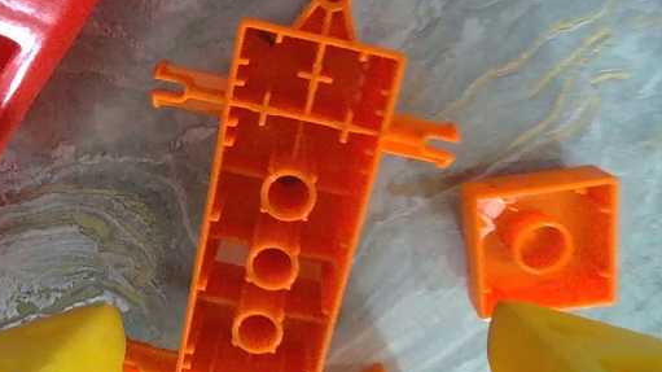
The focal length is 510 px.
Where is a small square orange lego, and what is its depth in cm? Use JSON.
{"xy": [543, 245], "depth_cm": 11.6}
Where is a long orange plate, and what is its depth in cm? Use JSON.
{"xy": [290, 245], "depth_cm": 10.4}
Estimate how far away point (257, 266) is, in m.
0.11
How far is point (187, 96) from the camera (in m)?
0.10
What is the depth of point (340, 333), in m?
0.14
